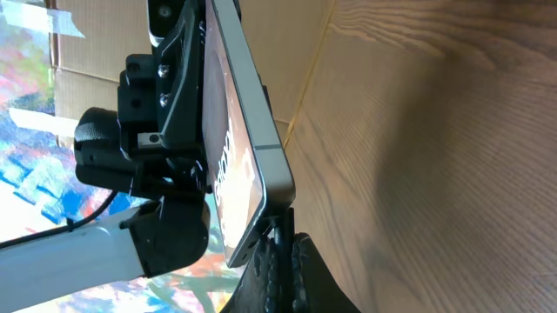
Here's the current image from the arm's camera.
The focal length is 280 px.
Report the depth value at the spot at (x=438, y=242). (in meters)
0.227 meters, roughly.
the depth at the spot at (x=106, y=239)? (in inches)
Close to 9.6 inches.
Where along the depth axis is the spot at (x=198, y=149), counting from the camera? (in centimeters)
About 18.2 centimeters from the camera.
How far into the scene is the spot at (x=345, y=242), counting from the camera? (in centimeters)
37.0 centimeters from the camera.
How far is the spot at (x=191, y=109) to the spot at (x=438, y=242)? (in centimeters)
approx 21.4 centimeters
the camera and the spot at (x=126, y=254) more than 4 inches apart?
Yes
